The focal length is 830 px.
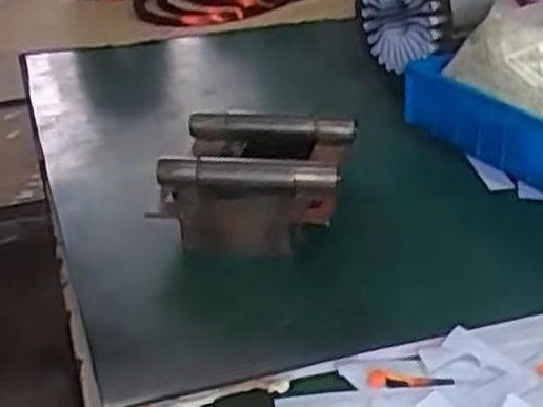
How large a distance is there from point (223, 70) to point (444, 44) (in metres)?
0.32

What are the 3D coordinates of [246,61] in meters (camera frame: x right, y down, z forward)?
(-0.032, -0.182, 1.055)

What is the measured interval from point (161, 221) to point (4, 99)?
6.177ft

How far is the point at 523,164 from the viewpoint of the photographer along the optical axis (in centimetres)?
67.3

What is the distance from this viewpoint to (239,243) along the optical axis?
58.6cm

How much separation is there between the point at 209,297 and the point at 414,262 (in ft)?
0.54

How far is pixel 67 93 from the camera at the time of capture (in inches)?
36.44

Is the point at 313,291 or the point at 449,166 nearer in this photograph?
the point at 313,291

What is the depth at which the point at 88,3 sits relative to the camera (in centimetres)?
120.7

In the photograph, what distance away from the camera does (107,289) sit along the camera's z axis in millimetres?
542

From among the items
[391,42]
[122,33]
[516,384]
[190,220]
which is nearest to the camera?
[516,384]

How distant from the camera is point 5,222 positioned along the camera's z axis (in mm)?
2002

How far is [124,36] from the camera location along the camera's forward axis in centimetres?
108.2

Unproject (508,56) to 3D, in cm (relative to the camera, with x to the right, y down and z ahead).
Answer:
(19.7, -12.3, 69.1)

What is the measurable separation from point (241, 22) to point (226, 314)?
0.70 metres

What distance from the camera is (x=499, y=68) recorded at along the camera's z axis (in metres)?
0.70

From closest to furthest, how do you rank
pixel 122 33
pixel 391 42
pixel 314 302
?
pixel 314 302 < pixel 391 42 < pixel 122 33

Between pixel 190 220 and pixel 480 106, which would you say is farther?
pixel 480 106

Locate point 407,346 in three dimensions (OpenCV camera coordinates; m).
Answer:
(0.080, 0.084, 0.494)

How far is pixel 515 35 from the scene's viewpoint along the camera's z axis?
0.69 m

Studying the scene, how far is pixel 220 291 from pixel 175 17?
0.71 meters

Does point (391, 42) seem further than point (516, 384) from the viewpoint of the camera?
Yes

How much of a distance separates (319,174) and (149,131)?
0.28 m
